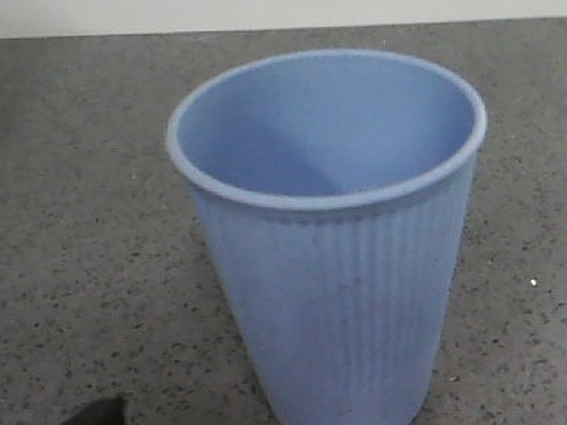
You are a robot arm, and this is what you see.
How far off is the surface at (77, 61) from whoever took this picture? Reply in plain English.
It's 0.498 metres away.
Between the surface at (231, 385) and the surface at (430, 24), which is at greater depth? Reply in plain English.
My answer is the surface at (430, 24).
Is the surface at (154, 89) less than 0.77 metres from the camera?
yes
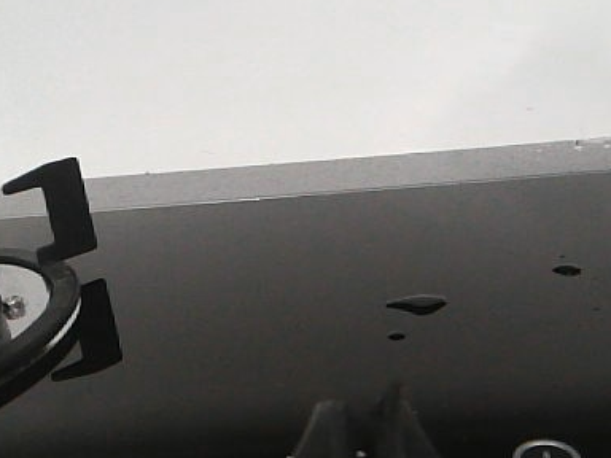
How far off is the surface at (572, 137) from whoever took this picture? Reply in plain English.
It's 0.559 metres away.
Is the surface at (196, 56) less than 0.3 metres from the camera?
no
